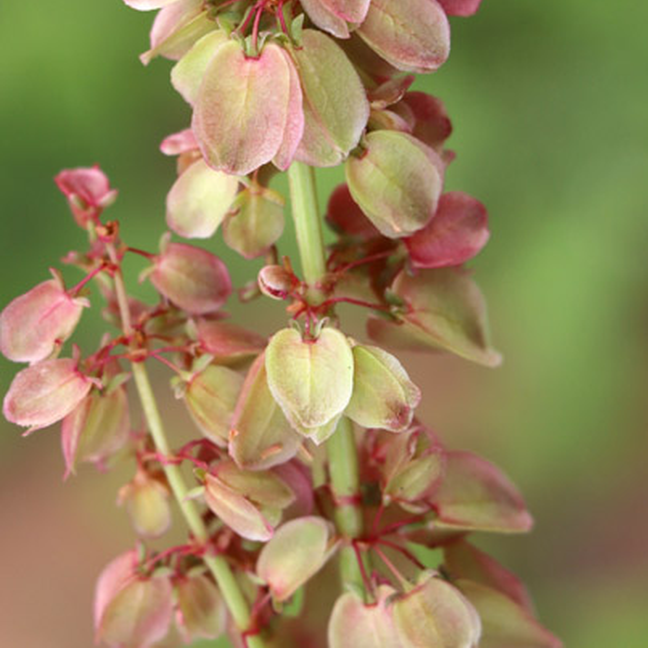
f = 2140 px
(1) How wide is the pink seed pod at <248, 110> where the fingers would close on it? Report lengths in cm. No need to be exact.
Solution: 1cm
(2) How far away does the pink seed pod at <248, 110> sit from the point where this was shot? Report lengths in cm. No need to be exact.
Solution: 18cm
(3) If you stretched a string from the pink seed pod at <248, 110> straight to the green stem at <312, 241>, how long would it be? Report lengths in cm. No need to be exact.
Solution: 2cm
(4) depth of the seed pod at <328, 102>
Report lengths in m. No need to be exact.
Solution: 0.18m
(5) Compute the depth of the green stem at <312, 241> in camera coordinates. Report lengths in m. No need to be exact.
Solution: 0.19m
